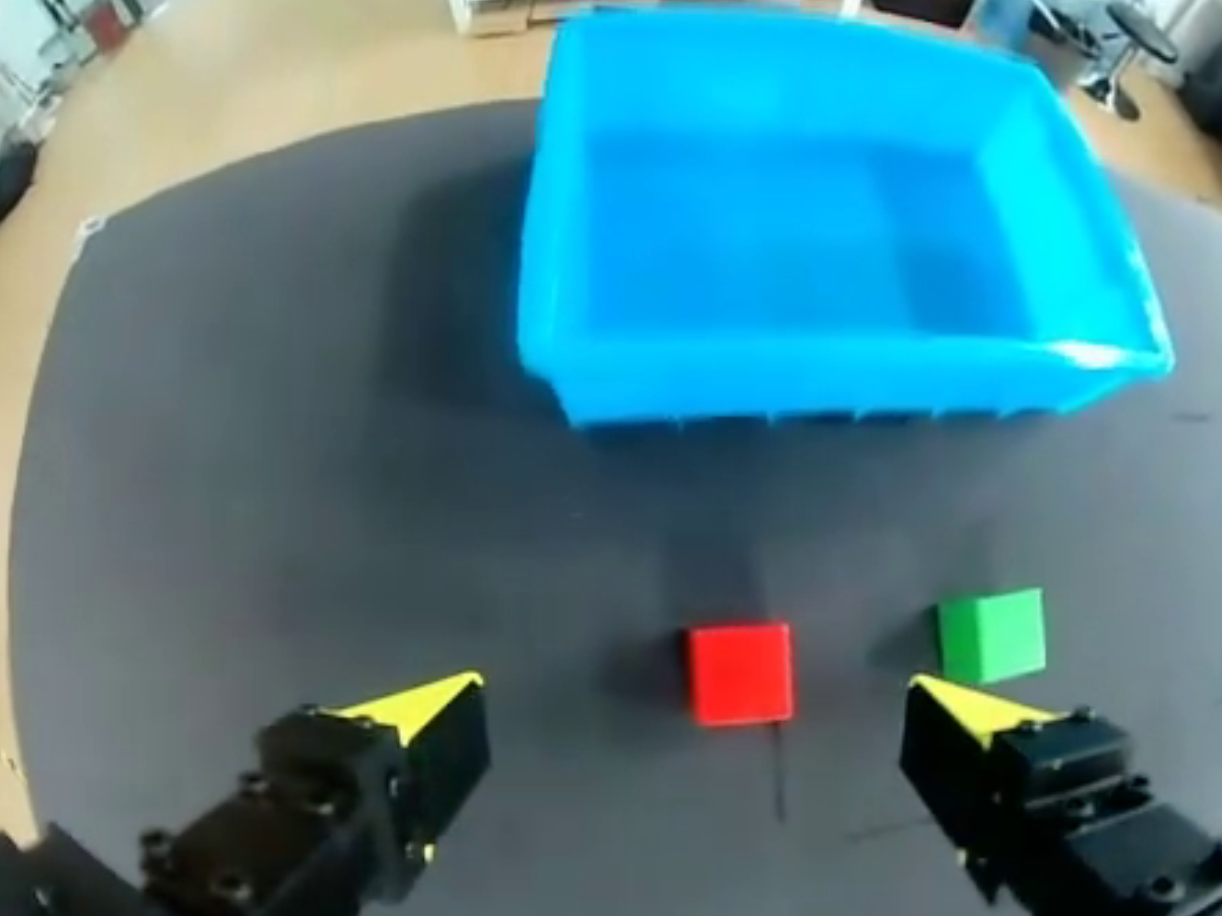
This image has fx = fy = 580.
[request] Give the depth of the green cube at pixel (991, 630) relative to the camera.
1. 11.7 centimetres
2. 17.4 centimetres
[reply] 2.
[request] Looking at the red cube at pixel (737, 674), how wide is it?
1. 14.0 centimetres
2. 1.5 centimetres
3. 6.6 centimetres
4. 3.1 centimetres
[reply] 4.
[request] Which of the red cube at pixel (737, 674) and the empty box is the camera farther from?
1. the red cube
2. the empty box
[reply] 2.
